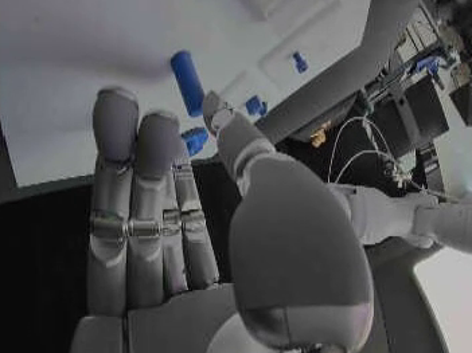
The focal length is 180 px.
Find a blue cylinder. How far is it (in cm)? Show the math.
Location: (187, 78)
Edge pixels: (178, 53), (200, 114)
Apparent size = √((200 − 178)² + (114 − 53)²) = 65 px
True size ≈ 4.3 cm
Distance from the camera = focal length × true size / apparent size = 180 × 4.3 / 65 = 11.9 cm
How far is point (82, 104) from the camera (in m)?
0.116
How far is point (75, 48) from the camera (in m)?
0.078
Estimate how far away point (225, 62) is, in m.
0.165
